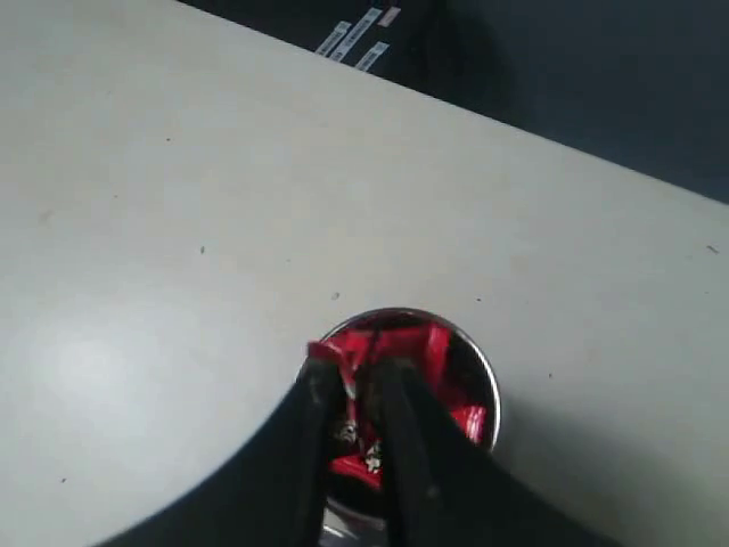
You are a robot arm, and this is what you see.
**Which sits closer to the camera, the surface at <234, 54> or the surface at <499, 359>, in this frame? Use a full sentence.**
Looking at the surface at <234, 54> and the surface at <499, 359>, what sits nearer the lens is the surface at <499, 359>.

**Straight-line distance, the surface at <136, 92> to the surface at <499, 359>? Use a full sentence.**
From the surface at <136, 92> to the surface at <499, 359> it is 32.1 centimeters.

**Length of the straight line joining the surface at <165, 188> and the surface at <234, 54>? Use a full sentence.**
The real-world distance between the surface at <165, 188> and the surface at <234, 54> is approximately 12.1 centimeters.

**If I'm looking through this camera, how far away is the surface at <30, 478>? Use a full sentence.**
In this image, the depth of the surface at <30, 478> is roughly 27.1 centimeters.

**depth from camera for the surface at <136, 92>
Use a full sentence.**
The camera is separated from the surface at <136, 92> by 41.1 centimeters.

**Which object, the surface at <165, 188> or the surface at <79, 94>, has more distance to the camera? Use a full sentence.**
Comparing how far the surface at <165, 188> and the surface at <79, 94> are from the camera, the farther is the surface at <79, 94>.

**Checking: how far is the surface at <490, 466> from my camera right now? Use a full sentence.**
The surface at <490, 466> lies at roughly 7.8 centimeters from the camera.

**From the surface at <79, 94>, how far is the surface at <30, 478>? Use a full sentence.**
From the surface at <79, 94> to the surface at <30, 478> it is 28.0 centimeters.

